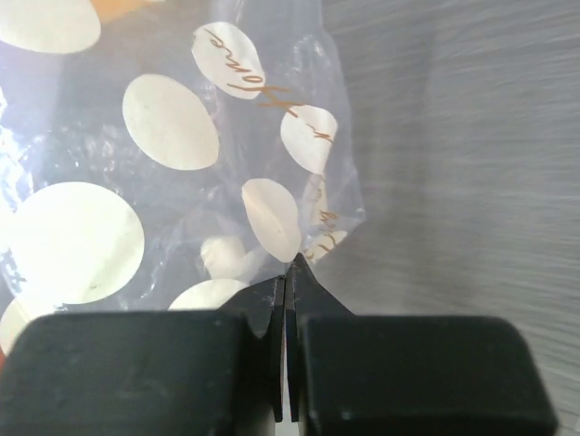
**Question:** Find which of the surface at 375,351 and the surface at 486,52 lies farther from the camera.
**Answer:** The surface at 486,52.

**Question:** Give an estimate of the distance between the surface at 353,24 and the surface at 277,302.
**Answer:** 0.250 m.

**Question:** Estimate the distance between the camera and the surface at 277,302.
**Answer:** 0.092 m.

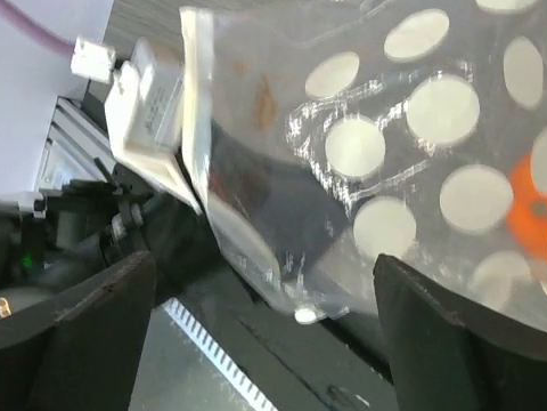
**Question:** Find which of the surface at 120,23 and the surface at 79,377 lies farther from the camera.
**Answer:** The surface at 120,23.

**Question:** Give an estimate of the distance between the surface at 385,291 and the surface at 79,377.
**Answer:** 0.085 m.

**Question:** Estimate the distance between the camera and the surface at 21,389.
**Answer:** 0.069 m.

